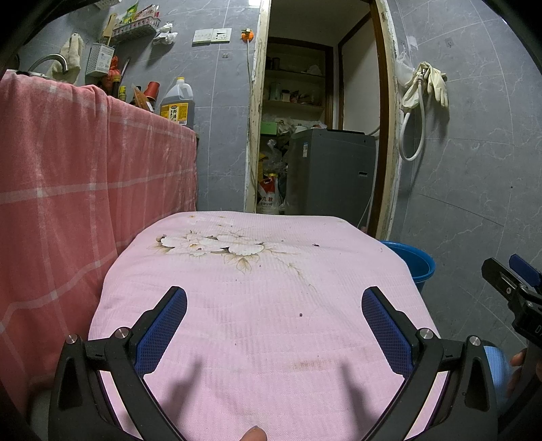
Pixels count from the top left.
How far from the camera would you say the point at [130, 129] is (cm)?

26.5 cm

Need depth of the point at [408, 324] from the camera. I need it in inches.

2.6 in

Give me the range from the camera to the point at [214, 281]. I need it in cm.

22.1 cm

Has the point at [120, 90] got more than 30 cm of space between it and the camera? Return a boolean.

true

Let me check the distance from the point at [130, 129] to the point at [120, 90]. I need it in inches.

26.9 in

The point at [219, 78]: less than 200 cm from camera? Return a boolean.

true

